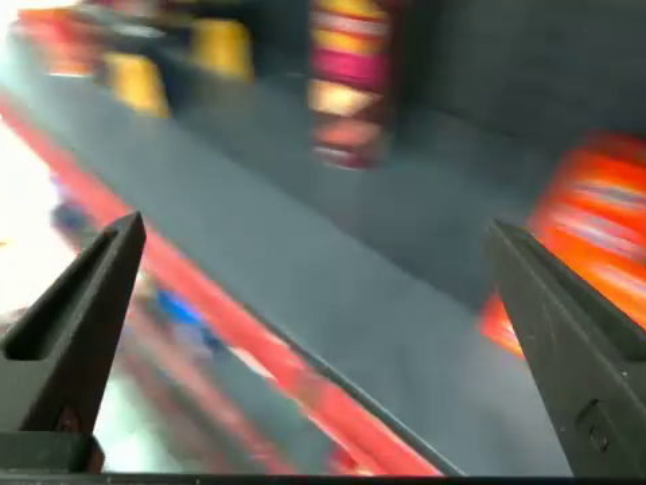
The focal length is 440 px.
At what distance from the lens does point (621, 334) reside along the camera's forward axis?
8.8 cm

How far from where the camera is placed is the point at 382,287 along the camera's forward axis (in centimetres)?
38.7

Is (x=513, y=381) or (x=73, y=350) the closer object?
(x=73, y=350)

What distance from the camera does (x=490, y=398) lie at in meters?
0.330

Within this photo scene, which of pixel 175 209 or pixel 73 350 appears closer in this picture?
pixel 73 350

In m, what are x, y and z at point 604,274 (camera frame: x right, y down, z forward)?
(0.171, 0.019, 0.282)

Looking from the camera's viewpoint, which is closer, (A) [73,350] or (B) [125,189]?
(A) [73,350]

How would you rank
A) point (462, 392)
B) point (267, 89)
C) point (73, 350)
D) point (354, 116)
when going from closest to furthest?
point (73, 350)
point (462, 392)
point (354, 116)
point (267, 89)

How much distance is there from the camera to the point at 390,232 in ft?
1.397

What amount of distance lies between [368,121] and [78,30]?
0.414 m

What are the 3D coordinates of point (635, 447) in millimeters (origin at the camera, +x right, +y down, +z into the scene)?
(49, 33, 74)

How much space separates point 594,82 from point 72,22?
1.937ft

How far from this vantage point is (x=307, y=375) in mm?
353

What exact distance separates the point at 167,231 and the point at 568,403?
394 millimetres

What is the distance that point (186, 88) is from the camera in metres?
0.567

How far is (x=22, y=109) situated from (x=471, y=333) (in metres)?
0.612

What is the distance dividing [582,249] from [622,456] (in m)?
0.243

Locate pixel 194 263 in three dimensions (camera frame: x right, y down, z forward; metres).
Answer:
(-0.119, 0.020, 0.406)

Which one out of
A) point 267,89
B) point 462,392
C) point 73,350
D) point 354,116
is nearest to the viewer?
point 73,350

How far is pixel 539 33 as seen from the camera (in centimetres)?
37.1

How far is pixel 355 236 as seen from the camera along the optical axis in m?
0.422

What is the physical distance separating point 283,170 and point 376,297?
18.4 centimetres

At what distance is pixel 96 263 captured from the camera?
9.7 centimetres
